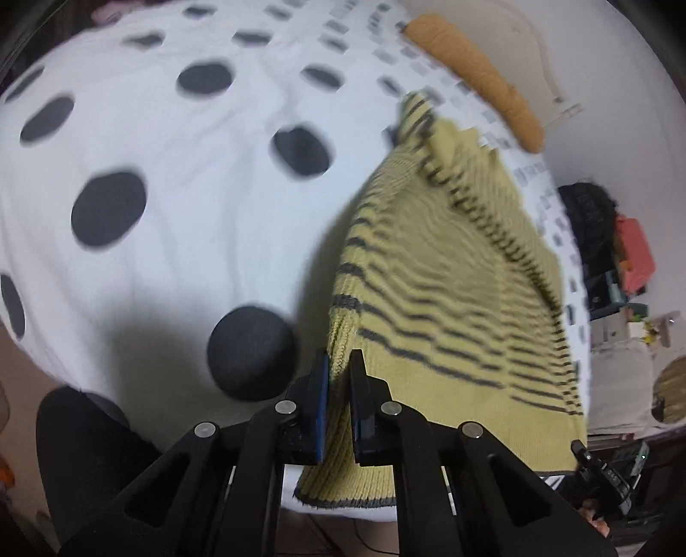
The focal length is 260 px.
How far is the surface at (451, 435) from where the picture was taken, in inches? 2.7 inches
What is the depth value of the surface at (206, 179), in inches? 6.4 inches
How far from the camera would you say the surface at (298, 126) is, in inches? 8.7 inches
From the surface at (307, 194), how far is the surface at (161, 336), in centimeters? 14.9 centimeters
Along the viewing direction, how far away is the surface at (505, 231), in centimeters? 32.6 centimeters
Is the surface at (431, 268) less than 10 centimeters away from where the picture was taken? no
